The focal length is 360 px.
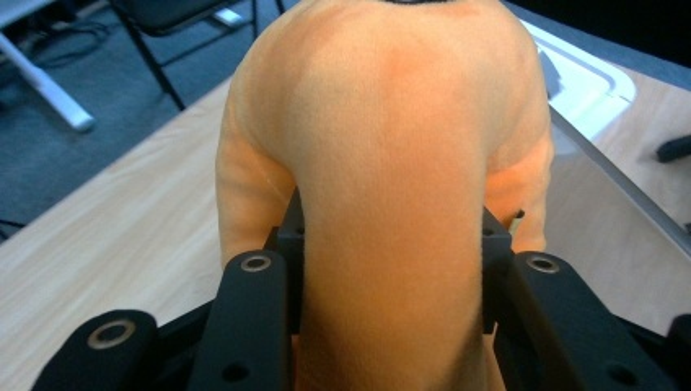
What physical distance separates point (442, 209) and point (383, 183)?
0.013 m

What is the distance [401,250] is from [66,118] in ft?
5.591

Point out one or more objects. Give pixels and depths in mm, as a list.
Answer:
- plush (391, 163): 72 mm

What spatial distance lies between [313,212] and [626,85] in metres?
0.479

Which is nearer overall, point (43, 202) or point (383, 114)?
point (383, 114)

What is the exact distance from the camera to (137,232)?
350 mm

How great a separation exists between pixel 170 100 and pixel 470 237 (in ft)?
5.103

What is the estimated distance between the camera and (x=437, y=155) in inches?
2.85

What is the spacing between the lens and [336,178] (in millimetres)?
76

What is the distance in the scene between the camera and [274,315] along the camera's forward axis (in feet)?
0.197

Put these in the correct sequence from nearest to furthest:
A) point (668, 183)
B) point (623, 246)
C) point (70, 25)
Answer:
point (623, 246), point (668, 183), point (70, 25)

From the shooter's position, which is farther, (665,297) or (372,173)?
(665,297)

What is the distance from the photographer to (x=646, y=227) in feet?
1.029

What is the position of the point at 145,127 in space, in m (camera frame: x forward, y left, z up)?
(1.330, 0.755, 0.257)

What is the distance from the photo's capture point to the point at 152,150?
40.5 centimetres

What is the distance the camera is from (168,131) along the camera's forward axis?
0.420 meters

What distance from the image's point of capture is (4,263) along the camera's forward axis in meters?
0.344

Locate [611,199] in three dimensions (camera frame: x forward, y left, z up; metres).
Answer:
(0.330, -0.251, -0.003)
